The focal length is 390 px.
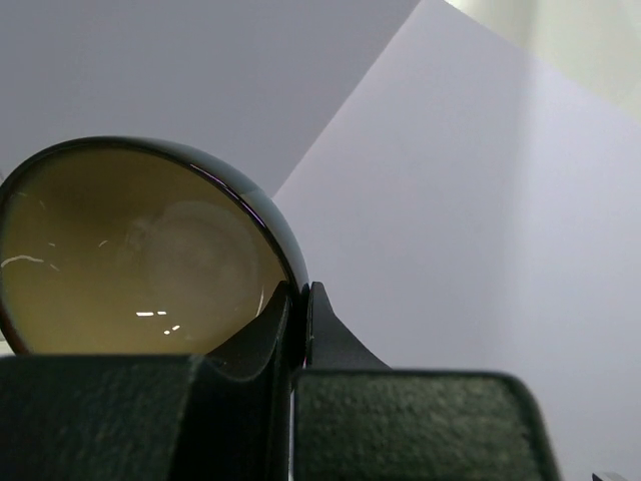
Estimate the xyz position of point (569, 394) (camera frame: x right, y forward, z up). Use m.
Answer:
(0.409, 0.632, -0.247)

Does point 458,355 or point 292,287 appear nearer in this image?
point 292,287

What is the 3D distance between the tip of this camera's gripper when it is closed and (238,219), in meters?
0.044

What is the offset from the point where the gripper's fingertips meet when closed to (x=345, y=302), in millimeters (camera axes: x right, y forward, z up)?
(59, 645, -102)

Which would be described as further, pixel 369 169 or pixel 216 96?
pixel 369 169

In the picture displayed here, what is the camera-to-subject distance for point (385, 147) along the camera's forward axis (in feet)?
2.536

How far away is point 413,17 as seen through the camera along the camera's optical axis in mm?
758

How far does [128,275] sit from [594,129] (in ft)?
2.402

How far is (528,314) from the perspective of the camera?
66.2cm

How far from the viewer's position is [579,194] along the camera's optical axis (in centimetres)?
63.8

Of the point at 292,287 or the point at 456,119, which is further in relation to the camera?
the point at 456,119

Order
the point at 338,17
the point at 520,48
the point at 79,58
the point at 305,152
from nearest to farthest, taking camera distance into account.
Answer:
the point at 79,58 < the point at 338,17 < the point at 520,48 < the point at 305,152

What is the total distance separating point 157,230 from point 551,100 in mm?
711

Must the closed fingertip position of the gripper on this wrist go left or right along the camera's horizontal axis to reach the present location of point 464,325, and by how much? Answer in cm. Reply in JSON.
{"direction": "right", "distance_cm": 26.7}

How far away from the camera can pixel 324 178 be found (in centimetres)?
82.4

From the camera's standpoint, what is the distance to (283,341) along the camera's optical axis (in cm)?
8.9

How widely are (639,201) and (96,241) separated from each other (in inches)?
29.29

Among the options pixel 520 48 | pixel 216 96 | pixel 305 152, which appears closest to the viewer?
pixel 216 96

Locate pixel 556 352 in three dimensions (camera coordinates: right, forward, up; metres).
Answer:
(0.393, 0.643, -0.181)

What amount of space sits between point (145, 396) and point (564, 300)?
74.4cm

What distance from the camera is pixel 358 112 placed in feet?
2.619

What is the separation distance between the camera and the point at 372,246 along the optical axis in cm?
77.6

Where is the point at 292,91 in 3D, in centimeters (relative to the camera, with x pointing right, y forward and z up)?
(-4.5, 68.0, 26.3)

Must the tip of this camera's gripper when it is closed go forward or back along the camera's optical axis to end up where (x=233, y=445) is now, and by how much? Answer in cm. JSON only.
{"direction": "back", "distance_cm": 9.9}

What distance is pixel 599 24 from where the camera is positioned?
0.680 meters

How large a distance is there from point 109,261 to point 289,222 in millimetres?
680

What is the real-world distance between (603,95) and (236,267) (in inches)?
30.21
